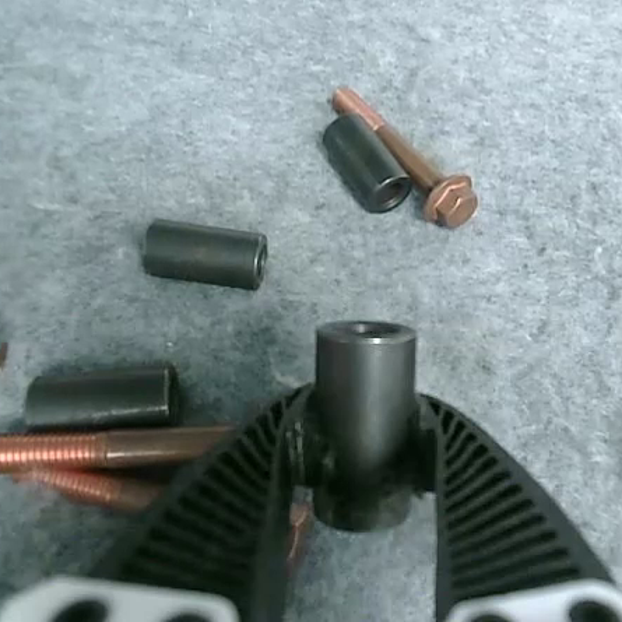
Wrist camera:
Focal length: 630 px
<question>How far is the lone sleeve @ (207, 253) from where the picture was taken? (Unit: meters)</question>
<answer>Roughly 0.183 m from the viewpoint.</answer>
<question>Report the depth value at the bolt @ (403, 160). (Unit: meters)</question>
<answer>0.219 m or so.</answer>
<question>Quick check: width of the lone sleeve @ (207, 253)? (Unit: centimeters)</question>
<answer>Just about 1.7 cm.</answer>
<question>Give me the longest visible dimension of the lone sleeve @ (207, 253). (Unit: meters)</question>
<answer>About 0.035 m.</answer>
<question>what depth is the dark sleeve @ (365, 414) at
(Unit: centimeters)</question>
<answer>About 11.3 cm from the camera.</answer>
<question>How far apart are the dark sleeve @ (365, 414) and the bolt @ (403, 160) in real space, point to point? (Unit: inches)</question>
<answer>The distance is about 4.9 in.</answer>
